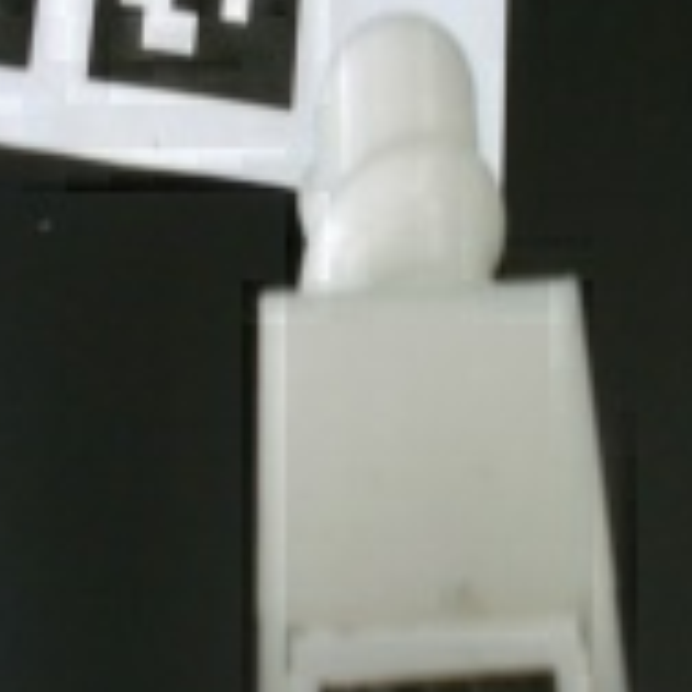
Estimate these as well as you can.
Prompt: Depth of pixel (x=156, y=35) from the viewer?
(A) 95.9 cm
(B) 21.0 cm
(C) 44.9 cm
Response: (B)

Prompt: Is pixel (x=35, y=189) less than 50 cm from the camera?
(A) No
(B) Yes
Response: (B)

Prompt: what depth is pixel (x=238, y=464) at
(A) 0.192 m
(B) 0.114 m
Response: (A)

